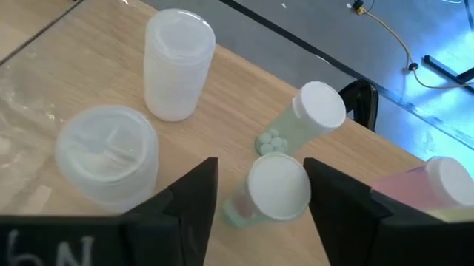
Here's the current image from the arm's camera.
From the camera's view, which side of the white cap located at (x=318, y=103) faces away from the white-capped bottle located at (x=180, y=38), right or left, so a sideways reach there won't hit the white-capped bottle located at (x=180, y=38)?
right

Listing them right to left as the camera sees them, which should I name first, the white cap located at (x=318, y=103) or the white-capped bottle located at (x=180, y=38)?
the white cap

